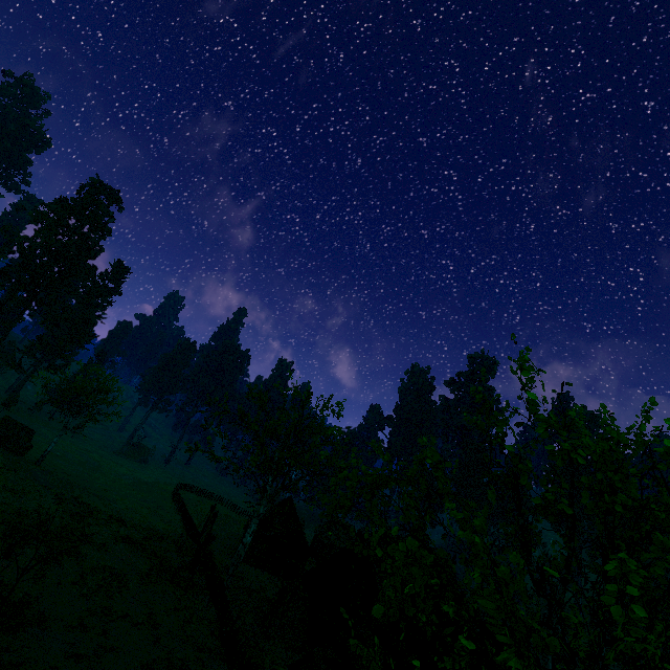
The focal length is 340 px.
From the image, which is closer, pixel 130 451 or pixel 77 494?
pixel 77 494

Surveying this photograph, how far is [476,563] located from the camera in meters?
4.25

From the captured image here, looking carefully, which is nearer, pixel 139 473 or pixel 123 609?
pixel 123 609

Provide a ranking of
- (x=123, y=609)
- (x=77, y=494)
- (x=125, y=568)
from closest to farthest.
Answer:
(x=123, y=609) → (x=125, y=568) → (x=77, y=494)

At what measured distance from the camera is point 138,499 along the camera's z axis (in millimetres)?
40062

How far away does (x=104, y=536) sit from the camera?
82.7 ft

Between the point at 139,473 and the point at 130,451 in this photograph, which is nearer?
the point at 139,473

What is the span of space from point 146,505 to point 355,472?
141ft

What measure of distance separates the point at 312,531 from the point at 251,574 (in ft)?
149

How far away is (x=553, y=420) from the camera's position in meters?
5.78

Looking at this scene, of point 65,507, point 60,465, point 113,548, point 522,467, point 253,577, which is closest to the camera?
point 522,467

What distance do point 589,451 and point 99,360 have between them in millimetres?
85807

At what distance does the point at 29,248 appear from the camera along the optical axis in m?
57.3

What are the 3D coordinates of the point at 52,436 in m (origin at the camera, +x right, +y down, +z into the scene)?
(-47.35, 16.95, 56.22)

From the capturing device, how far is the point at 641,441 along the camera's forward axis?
6.91m

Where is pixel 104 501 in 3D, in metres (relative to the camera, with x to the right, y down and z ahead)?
(-22.55, 16.31, 32.72)

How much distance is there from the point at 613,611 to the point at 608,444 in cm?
246

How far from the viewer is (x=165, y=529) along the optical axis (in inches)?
1316

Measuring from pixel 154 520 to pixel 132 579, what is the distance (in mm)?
14531

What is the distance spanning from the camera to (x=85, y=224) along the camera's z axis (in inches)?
2450

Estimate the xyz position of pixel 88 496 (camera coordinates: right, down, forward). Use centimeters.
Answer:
(-2357, 1547, 3203)

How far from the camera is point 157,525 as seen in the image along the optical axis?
33438 mm

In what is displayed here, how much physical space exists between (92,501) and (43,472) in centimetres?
521
